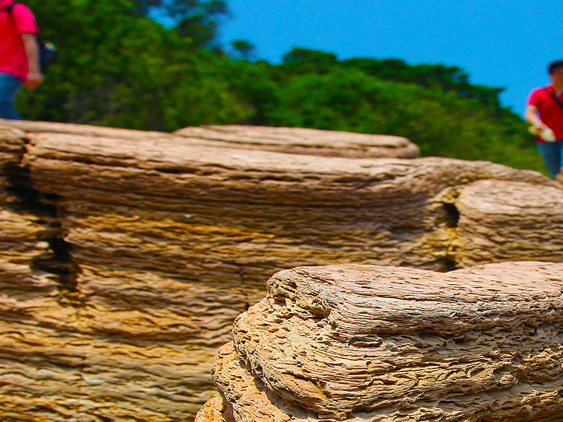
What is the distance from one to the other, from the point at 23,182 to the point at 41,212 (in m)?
0.22

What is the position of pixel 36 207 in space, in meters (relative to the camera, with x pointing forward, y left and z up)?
(5.85, 1.53, 0.02)

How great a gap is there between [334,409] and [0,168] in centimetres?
352

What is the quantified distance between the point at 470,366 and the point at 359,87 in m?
22.2

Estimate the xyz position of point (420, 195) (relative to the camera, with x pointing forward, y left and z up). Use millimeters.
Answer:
(5677, -934, 103)

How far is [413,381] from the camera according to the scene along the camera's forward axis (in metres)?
3.02

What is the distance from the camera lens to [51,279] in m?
5.67

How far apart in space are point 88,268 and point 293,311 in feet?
8.16

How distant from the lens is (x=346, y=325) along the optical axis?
3113 millimetres

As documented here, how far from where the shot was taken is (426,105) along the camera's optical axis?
2530 centimetres

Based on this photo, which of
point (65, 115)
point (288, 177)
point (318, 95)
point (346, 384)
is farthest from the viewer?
point (318, 95)

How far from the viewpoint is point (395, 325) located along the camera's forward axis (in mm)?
3098

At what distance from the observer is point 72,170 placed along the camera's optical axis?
5610 millimetres

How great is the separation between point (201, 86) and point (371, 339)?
18.9 meters

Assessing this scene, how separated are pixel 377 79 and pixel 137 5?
10.8 m

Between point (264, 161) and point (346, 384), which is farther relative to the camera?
point (264, 161)

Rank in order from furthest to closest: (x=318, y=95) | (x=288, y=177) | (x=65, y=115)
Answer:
(x=318, y=95)
(x=65, y=115)
(x=288, y=177)

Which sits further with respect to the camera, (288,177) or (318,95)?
(318,95)

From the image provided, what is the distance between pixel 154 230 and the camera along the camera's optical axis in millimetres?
5500

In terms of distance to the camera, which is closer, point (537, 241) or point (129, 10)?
point (537, 241)

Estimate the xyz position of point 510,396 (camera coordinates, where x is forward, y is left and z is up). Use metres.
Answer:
(3.21, -0.88, -0.72)

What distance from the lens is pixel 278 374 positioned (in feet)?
10.5

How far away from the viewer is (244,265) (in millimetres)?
5408
